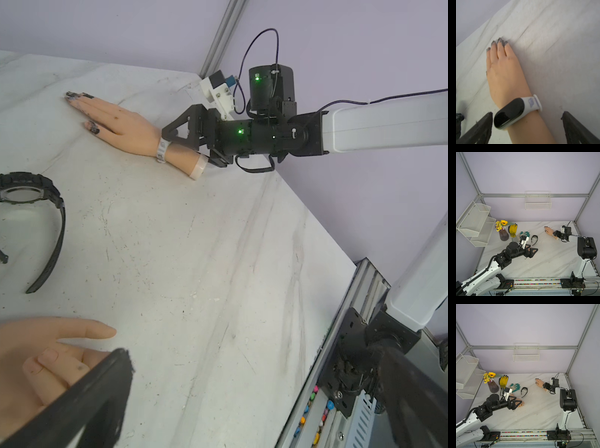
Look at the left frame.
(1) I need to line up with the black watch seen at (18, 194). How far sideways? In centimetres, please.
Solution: left: 30.0
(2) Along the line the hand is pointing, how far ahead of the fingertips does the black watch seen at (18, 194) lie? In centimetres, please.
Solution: 23.3
